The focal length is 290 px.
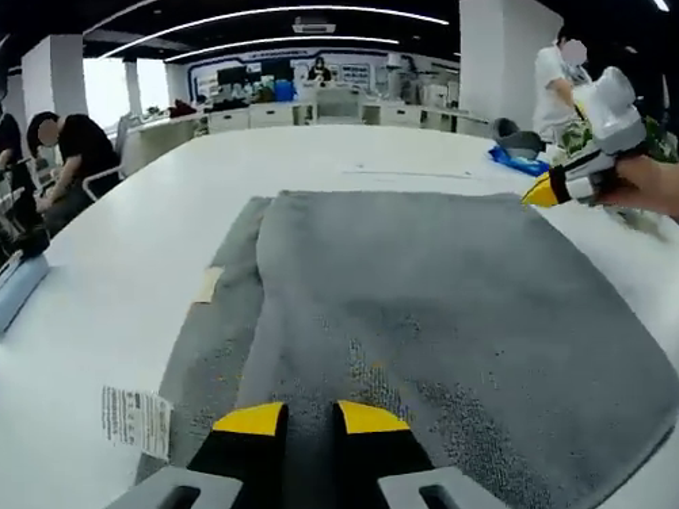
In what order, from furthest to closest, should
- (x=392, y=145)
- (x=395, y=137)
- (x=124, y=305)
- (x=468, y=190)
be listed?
(x=395, y=137)
(x=392, y=145)
(x=468, y=190)
(x=124, y=305)

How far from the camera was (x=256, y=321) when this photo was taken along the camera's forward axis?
0.162 metres

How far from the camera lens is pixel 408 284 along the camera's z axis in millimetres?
189

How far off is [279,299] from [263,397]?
2.65 inches

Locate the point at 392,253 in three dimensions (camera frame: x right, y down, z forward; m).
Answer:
(0.041, -0.001, 0.221)

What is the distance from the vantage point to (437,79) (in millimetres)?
5293

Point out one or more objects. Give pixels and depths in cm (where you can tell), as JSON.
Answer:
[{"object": "white table", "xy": [75, 351]}, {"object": "white label", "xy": [136, 420]}, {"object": "small tan tag", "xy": [209, 284], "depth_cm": 20.2}]

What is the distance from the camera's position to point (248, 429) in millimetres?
78

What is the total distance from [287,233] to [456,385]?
0.184 m

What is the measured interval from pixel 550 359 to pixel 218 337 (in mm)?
204

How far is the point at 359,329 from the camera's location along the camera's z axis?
0.154 m

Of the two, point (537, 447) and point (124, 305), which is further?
point (124, 305)

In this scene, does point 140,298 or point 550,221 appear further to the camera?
point 550,221

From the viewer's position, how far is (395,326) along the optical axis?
15.7cm

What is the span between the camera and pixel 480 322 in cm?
16.0

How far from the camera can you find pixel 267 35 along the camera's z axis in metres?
4.982

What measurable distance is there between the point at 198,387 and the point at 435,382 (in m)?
0.120

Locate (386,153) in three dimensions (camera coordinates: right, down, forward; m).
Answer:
(0.099, -0.210, 0.568)
